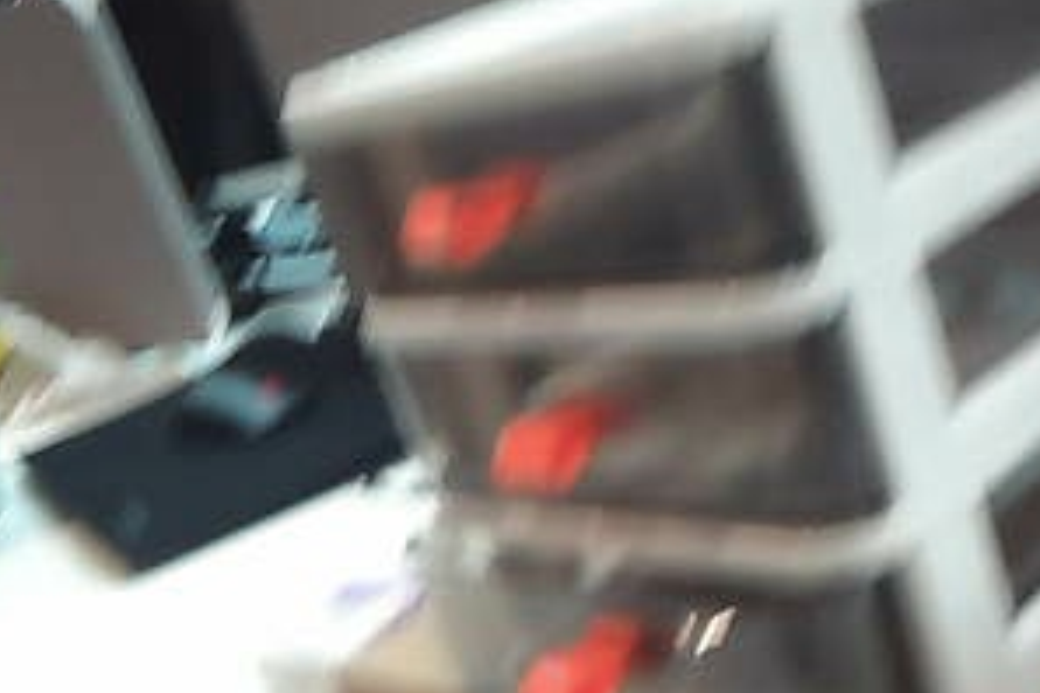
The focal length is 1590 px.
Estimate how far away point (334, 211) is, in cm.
35.6
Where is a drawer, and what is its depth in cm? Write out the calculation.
Pixel: (646, 180)
Endpoints: (543, 103), (578, 285)
Size in the image = sqrt((578 - 543)^2 + (285 - 103)^2) = 185 px
Real size ≈ 3.5 cm
Distance = focal length * real size / size in the image = 1590 * 3.5 / 185 = 30.1 cm
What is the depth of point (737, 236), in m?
0.274
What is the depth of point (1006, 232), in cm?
32.6
